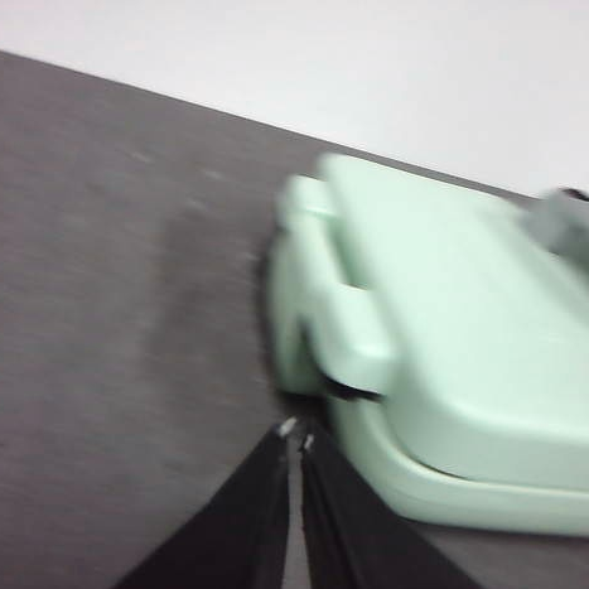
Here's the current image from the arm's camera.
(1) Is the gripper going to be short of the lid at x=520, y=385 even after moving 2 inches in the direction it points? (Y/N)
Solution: Y
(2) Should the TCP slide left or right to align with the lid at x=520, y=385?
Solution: right
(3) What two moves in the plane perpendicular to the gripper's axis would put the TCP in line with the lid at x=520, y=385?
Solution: 3.5 inches to the right, 1.6 inches down
